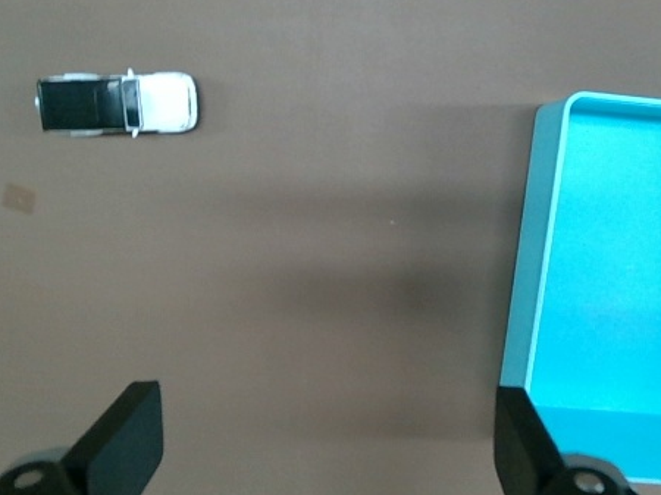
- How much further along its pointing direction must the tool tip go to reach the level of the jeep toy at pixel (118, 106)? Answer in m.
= 0.342
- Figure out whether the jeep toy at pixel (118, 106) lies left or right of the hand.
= left
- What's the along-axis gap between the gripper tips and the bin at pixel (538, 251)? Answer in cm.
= 29.8
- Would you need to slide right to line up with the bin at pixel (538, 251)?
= yes
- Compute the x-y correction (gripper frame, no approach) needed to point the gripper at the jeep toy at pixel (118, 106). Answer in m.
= 0.205 to the left, 0.096 up
